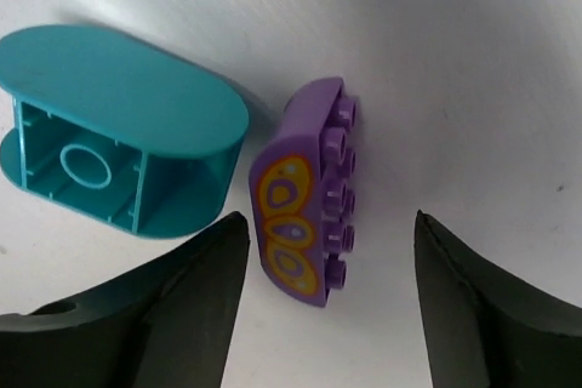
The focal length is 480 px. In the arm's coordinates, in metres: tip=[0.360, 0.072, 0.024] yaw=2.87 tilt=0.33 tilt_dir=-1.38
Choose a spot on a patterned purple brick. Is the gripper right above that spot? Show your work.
Patterned purple brick: pixel (308, 194)
Going straight down, the gripper lands at: (330, 222)
Offset right in the picture ~ -0.002 m
Offset up in the picture ~ 0.025 m
Picture right, in the arm's axes = (cos(yaw), sin(yaw)) = (cos(2.87), sin(2.87)) = (-0.963, 0.268)
Picture up, in the arm's axes = (-sin(yaw), cos(yaw)) = (-0.268, -0.963)
Move = offset right * picture right + offset up * picture up = -0.002 * (-0.963, 0.268) + 0.025 * (-0.268, -0.963) = (-0.005, -0.025) m
New position = tip + move = (0.360, 0.072) + (-0.005, -0.025) = (0.355, 0.047) m
Length of the move = sqrt((-0.005)**2 + (-0.025)**2) = 0.025 m
Lined up (within 0.02 m)? 0.025 >= 0.02, so no
